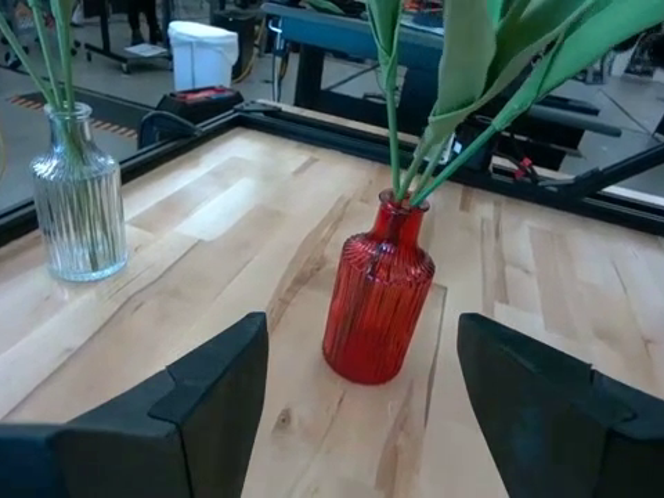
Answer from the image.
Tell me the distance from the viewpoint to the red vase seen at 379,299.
266 mm
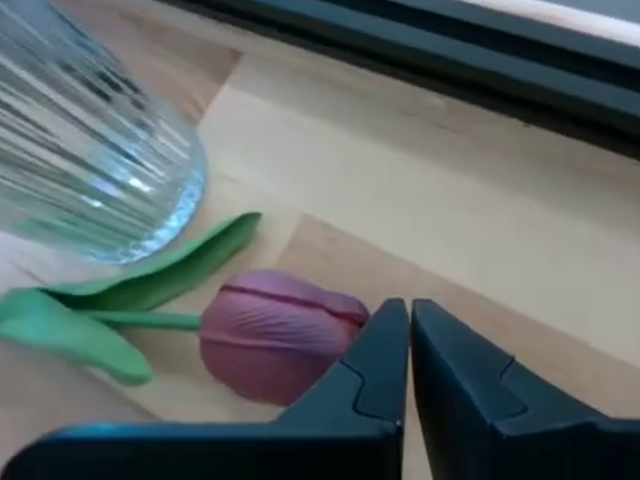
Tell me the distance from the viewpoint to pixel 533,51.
128 mm
